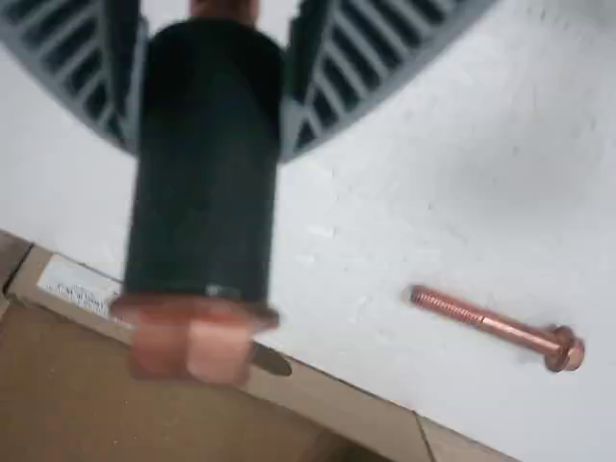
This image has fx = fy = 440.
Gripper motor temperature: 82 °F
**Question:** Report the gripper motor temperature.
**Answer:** The gripper motor temperature is 82 °F.

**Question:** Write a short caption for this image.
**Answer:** Gripper holding a sleeved bolt

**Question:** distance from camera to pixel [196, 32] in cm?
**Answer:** 10.9

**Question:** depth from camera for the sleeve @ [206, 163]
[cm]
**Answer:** 10.2

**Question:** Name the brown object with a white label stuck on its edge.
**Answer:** A cardboard box

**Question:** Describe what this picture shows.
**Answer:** A gripper with ribbed fingers holds a copper-colored bolt fitted with a dark cylindrical sleeve above a white surface, where another copper-colored bolt lies near a cardboard box.

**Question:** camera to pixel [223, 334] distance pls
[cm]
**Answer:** 9.7

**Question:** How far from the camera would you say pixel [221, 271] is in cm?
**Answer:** 9.7

